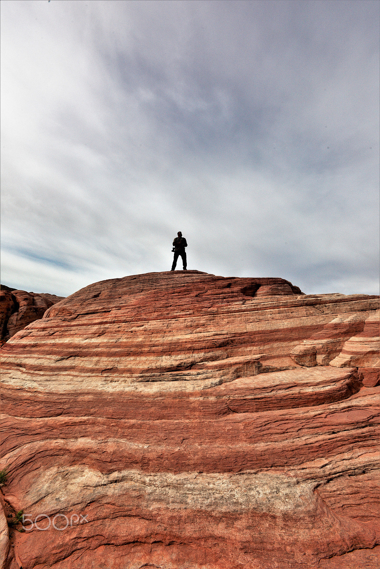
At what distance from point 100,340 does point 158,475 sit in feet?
28.4

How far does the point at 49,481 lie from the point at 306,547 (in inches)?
359

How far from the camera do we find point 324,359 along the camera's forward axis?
40.9 feet

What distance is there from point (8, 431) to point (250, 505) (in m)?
11.9

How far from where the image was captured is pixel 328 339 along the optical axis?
42.2 feet

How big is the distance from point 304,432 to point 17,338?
20.0 metres

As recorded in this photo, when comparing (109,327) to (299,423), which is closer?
(299,423)

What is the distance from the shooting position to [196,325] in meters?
14.4

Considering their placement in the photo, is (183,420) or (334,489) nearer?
(334,489)

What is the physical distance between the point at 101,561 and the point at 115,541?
512 mm

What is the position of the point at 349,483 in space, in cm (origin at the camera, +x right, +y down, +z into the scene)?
(528, 660, 802)

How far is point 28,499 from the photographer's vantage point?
29.4ft

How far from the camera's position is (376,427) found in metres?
9.35

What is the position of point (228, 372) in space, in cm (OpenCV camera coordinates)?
(197, 442, 1220)

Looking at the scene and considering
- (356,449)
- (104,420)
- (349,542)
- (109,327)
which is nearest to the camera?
(349,542)

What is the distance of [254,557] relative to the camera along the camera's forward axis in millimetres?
6672

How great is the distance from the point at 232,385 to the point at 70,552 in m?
7.74

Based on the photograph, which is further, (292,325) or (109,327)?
(109,327)

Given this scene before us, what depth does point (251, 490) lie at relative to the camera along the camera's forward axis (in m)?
7.98

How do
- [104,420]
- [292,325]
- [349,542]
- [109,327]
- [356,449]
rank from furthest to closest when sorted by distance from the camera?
[109,327] → [292,325] → [104,420] → [356,449] → [349,542]

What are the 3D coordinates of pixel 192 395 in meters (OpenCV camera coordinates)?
(0.12, 5.20, 11.30)

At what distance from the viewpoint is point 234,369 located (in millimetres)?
12273

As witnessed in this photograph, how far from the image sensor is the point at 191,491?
815cm
